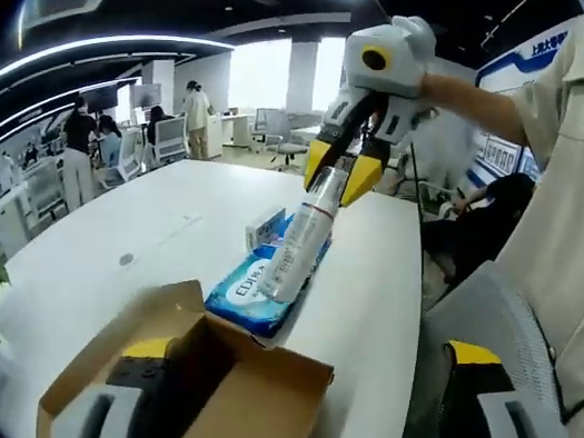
**would the white bottle be more than 2 cm across
1. No
2. Yes**
2

**Whats the length of the white bottle
1. 12.1 cm
2. 55.0 cm
3. 25.8 cm
4. 5.6 cm**
1

